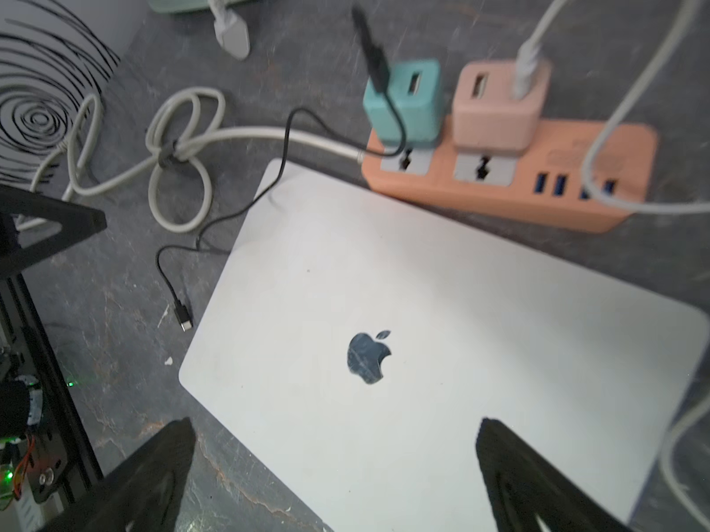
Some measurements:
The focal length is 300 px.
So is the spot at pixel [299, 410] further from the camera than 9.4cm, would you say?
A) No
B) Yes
B

